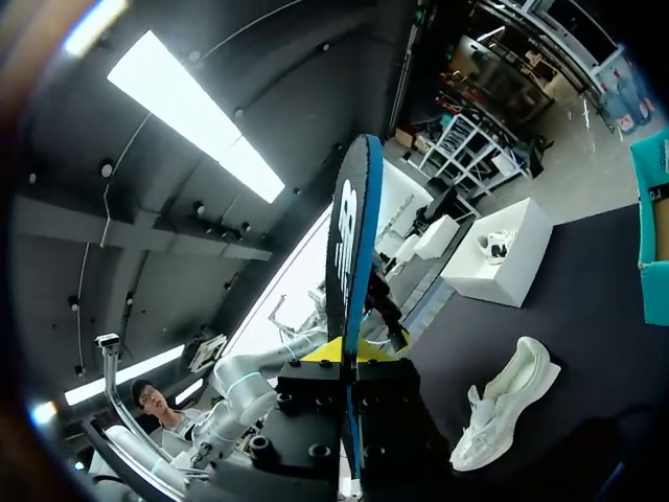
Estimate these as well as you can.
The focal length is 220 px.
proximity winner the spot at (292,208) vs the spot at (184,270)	the spot at (184,270)
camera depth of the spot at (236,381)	1.5 feet
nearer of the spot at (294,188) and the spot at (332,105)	the spot at (332,105)
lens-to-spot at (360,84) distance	10.5 feet
